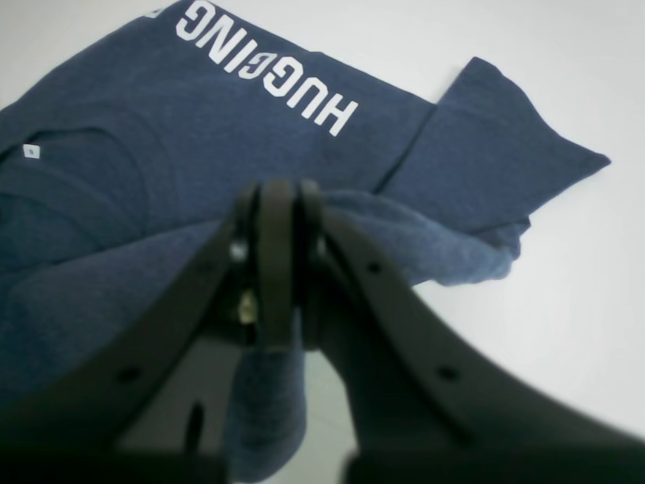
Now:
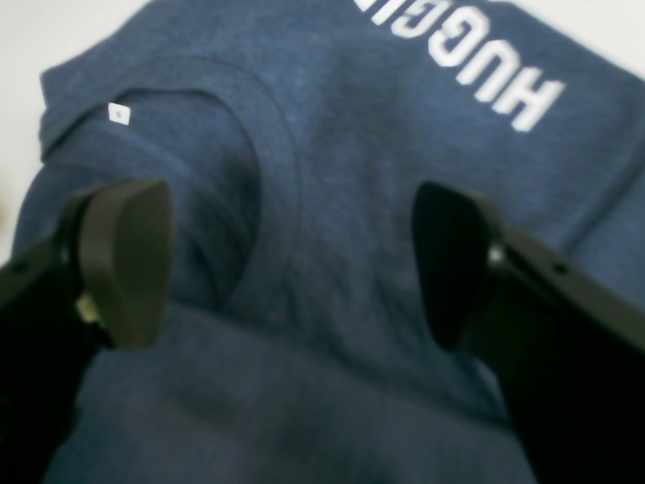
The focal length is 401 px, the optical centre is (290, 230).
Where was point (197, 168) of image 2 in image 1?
[94, 184]
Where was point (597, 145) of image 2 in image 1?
[383, 139]
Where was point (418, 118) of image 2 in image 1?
[260, 133]
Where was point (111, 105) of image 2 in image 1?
[24, 145]
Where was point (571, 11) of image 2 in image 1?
[377, 54]
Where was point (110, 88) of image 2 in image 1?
[22, 132]
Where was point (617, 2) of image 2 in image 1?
[409, 46]
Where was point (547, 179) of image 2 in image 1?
[351, 165]
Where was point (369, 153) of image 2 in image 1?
[226, 161]
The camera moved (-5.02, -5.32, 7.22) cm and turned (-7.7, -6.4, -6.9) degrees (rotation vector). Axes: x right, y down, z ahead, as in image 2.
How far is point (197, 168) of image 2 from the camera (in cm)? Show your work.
Match in image 1: (94, 184)
Lens distortion: small
Without the rotation = (94, 184) rotated by (7.7, 6.4, 6.9) degrees = (152, 111)
Shift in y = 111 - 168 = -57 px
Pixels from centre = 111 - 230 = -119 px
Depth = (focal length * move down - pixels from centre * move ahead) / shift = (401 * (-5.32) - (-119) * 7.22) / (-57) = (-2133.32 - (-859.18)) / (-57) = -1274.14 / (-57) = 22.4 cm
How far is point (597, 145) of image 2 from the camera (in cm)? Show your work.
Match in image 1: (383, 139)
Lens distortion: small
Without the rotation = (383, 139) rotated by (7.7, 6.4, 6.9) degrees = (451, 92)
Shift in x = 451 - 597 = -146 px
Pixels from centre = 451 - 290 = 161 px
Depth = (focal length * move right - pixels from centre * move ahead) / shift = (401 * (-5.02) - 161 * 7.22) / (-146) = (-2013.02 - 1162.42) / (-146) = -3175.44 / (-146) = 21.7 cm
